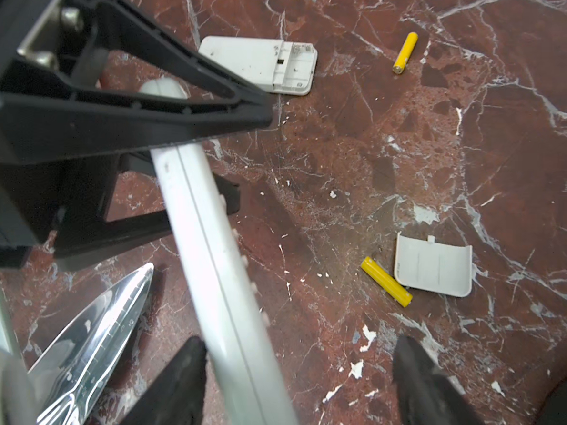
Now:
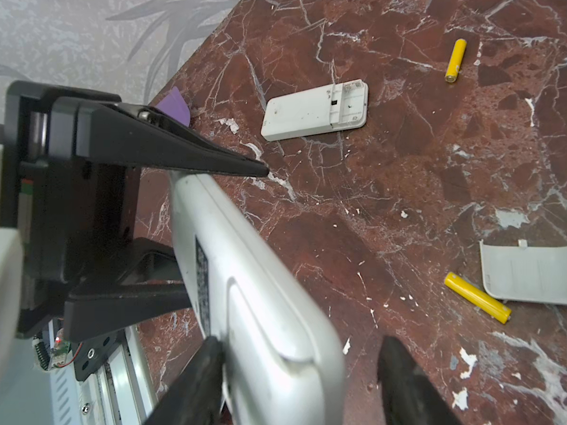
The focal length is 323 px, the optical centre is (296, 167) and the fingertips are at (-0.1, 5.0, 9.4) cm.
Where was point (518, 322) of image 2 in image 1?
[415, 306]
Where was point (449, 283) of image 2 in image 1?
[365, 267]
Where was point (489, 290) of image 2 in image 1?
[397, 277]
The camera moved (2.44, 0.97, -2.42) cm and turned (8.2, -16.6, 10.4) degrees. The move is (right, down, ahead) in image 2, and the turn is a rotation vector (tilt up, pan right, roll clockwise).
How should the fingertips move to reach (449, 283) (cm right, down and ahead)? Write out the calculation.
Same point in image 1: (365, 267)
Lens distortion: small
With the camera's turn undone = (365, 267) rotated by (-8.2, 16.6, -10.4) degrees = (506, 311)
Disparity in x = 506 - 449 = 57 px
Pixels from centre = 506 - 296 = 210 px
Depth = (focal length · move right - pixels from centre · move ahead) / disparity = (323 · 2.44 - 210 · (-2.42)) / 57 = (788.12 - (-508.2)) / 57 = 1296.32 / 57 = 22.7 cm
Right of the camera ≈ 10.8 cm
Down from the camera ≈ 7.7 cm
From the fingertips = (right, down, depth) - fingertips = (10.8, 7.7, 22.7) - (-0.1, 5.0, 9.4) = (10.9, 2.7, 13.3) cm
Between the fingers? no
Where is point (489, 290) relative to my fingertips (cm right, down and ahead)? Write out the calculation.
Same point in image 1: (397, 277)
Lens distortion: small
With the camera's turn undone = (397, 277) rotated by (-8.2, 16.6, -10.4) degrees = (554, 320)
Disparity in x = 554 - 489 = 65 px
Pixels from centre = 554 - 296 = 258 px
Depth = (focal length · move right - pixels from centre · move ahead) / disparity = (323 · 2.44 - 258 · (-2.42)) / 65 = (788.12 - (-624.36)) / 65 = 1412.48 / 65 = 21.7 cm
Right of the camera ≈ 13.0 cm
Down from the camera ≈ 7.8 cm
From the fingertips = (right, down, depth) - fingertips = (13.0, 7.8, 21.7) - (-0.1, 5.0, 9.4) = (13.1, 2.8, 12.3) cm
Between the fingers? no
